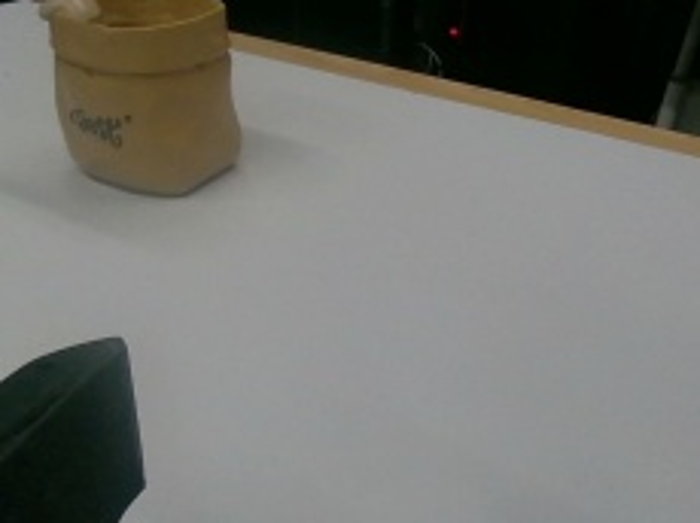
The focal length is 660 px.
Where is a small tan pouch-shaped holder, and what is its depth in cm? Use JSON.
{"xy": [144, 59], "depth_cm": 27.2}
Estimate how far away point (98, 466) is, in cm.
7.6
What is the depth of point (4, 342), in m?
0.23
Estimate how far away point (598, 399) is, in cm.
21.9
